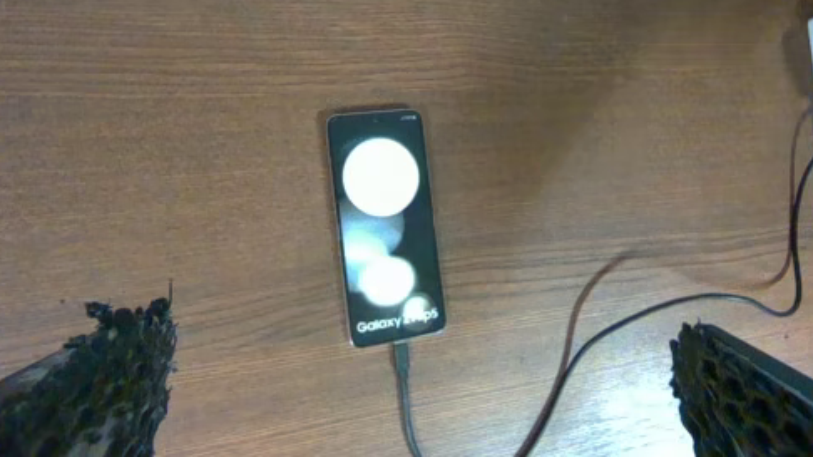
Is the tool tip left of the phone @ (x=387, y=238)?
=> No
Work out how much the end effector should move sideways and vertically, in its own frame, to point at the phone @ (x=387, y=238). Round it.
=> 3 centimetres to the left; 15 centimetres down
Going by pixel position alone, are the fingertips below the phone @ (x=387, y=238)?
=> Yes
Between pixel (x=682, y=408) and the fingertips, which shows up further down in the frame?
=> Pixel (x=682, y=408)
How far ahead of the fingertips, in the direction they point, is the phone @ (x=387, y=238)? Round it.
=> Roughly 26 centimetres
